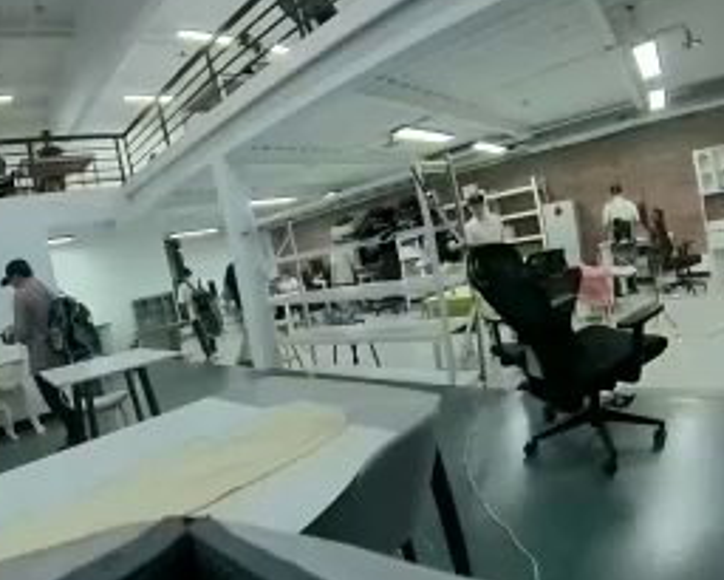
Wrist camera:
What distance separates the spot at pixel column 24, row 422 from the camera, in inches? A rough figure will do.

About 123 inches from the camera.

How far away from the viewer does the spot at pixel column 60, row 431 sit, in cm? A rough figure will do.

300 centimetres.

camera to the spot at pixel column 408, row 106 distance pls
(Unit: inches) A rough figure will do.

Maybe 171 inches.

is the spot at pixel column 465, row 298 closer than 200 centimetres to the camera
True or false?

false

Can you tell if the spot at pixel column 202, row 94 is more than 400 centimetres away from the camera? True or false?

true

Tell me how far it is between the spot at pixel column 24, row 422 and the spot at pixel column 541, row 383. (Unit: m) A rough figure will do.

Just about 4.24 metres.

